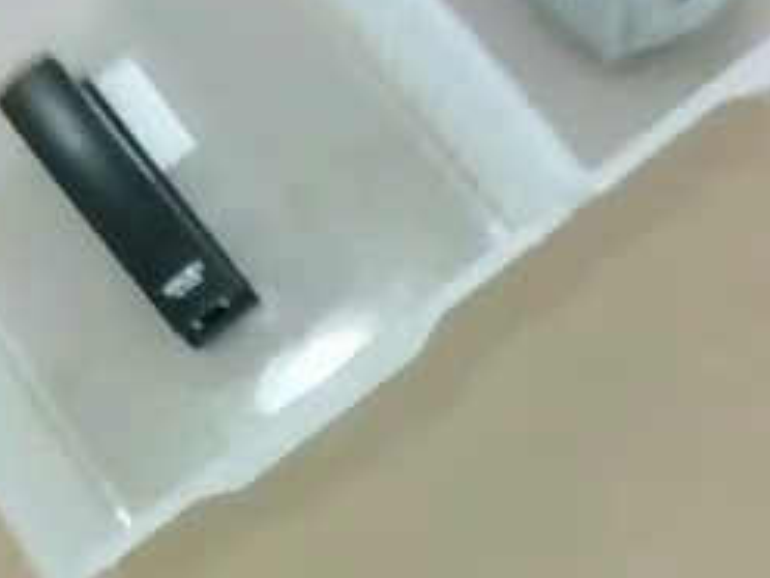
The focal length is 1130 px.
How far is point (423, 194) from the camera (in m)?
0.424
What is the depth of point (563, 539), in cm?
40.7
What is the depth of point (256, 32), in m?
0.439
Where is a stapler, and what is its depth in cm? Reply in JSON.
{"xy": [122, 194], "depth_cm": 39.3}
